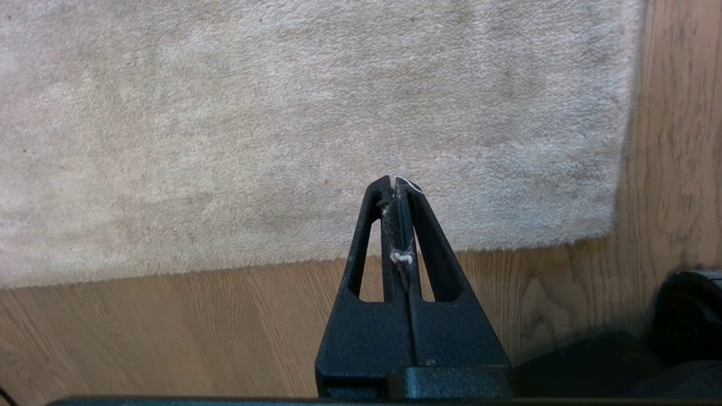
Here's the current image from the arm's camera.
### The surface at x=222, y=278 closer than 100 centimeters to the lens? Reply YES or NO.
YES.

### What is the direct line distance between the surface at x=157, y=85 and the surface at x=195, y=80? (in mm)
51 millimeters.

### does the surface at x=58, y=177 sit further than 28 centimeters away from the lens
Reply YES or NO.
YES.

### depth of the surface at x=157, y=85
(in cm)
44 centimeters.

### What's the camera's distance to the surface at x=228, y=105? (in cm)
44 centimeters.

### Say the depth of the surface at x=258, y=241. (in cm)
51 centimeters.

